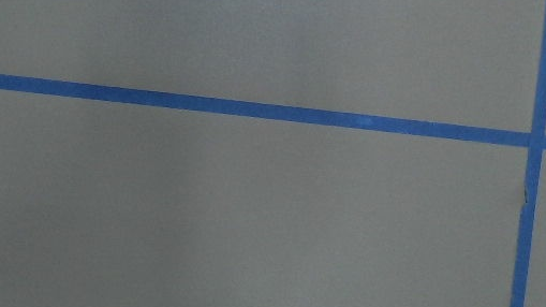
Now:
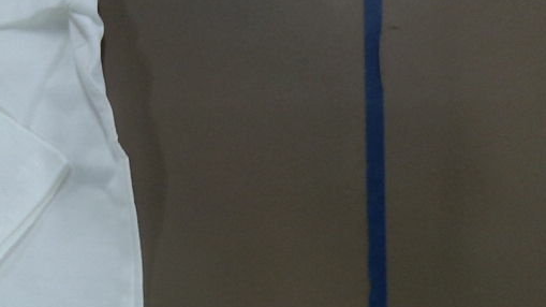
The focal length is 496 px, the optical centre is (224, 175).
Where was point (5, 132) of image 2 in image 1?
out of view
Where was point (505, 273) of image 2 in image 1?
out of view
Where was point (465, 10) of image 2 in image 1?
[18, 128]
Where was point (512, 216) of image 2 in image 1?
[33, 294]
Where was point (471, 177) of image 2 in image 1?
[6, 261]
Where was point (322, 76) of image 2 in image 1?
out of view
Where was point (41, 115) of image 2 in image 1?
out of view
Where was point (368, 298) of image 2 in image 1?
out of view
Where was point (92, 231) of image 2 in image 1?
out of view
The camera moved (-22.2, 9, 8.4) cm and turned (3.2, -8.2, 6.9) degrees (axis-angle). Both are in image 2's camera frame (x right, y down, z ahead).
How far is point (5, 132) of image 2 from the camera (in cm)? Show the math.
Same point in image 1: out of view, so can't triangulate
Depth ≈ 29.4 cm
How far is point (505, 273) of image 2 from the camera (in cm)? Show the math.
Same point in image 1: out of view, so can't triangulate
Depth ≈ 26.2 cm
